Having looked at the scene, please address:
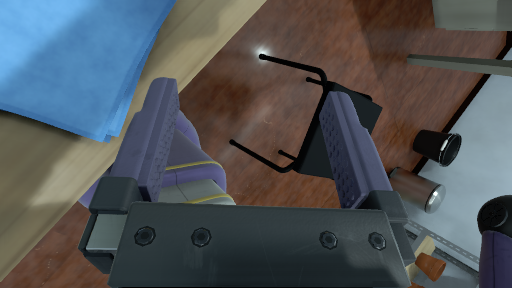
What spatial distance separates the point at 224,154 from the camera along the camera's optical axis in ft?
4.158

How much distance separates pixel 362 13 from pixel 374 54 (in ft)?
0.911

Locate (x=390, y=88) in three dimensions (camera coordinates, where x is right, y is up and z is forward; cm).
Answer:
(92.2, 38.0, 185.2)

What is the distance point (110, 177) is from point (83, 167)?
21.7 centimetres

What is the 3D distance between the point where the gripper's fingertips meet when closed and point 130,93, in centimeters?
17.0

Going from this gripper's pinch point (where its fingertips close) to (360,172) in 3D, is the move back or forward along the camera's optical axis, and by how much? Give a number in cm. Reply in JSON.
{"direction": "back", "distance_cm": 3.2}

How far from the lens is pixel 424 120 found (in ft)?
7.564

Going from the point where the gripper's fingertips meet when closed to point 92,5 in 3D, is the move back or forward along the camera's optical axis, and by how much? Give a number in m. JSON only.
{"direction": "forward", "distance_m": 0.085}

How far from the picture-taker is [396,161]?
2.275 m

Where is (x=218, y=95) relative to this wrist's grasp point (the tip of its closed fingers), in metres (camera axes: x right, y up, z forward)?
(-0.158, 0.184, 1.018)

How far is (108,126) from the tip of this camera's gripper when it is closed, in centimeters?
17.9

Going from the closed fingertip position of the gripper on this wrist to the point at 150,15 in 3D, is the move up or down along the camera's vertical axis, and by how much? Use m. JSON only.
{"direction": "up", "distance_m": 0.089}

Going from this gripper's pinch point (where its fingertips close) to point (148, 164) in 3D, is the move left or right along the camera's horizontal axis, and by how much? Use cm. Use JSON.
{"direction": "left", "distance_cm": 3.4}

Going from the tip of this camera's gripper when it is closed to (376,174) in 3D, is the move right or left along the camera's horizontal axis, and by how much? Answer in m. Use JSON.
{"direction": "right", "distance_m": 0.044}

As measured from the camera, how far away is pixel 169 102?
10.8cm

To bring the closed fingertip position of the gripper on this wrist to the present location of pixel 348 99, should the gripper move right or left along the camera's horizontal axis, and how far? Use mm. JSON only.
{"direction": "right", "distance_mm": 43}

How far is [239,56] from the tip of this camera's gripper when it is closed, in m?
1.070

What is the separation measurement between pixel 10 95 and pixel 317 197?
1759mm

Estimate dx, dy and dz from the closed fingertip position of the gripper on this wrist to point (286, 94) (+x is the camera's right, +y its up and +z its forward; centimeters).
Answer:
(15.4, 22.6, 122.5)

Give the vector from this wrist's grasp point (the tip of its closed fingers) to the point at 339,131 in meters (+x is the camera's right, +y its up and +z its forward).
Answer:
(0.036, -0.017, -0.017)
